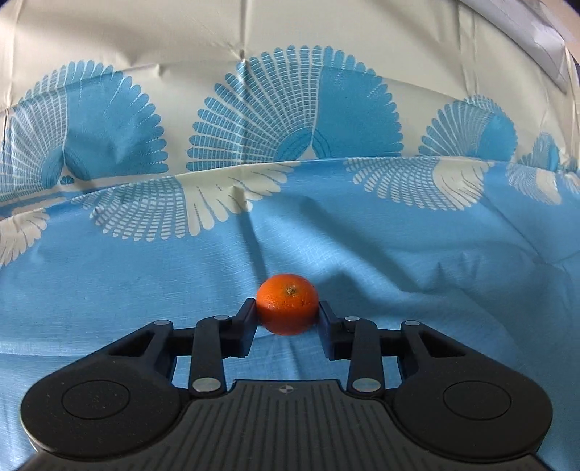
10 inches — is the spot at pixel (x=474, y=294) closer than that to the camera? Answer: Yep.
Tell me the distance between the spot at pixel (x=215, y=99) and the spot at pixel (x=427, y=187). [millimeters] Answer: It comes to 261 millimeters.
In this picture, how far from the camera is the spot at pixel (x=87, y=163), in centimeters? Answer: It's 24.1 centimeters away.
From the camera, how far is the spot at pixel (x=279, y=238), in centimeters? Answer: Maybe 21.9 centimeters.
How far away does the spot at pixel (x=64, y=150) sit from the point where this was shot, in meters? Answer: Roughly 0.224 meters from the viewpoint.
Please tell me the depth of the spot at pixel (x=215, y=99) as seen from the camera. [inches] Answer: Somewhere near 9.9 inches.
